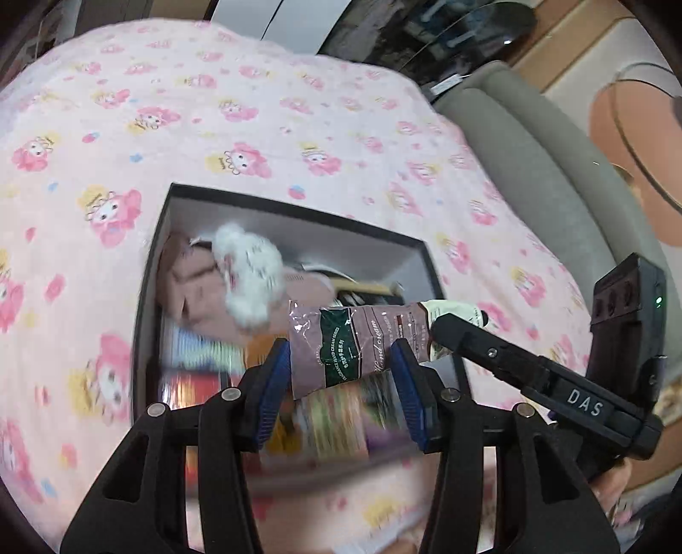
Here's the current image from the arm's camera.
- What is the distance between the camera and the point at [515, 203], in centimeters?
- The point at [515, 203] sits about 78.5 cm away.
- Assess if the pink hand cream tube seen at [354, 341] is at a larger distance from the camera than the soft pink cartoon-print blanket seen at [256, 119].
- no
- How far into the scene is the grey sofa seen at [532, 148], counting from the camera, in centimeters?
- Close to 75.9 cm.
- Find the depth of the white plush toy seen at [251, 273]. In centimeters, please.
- The white plush toy seen at [251, 273] sits about 23.2 cm away.
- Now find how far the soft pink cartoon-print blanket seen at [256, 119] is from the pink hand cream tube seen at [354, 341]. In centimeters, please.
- They're about 48.1 cm apart.
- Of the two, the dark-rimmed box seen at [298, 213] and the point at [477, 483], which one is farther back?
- The dark-rimmed box seen at [298, 213] is further away.
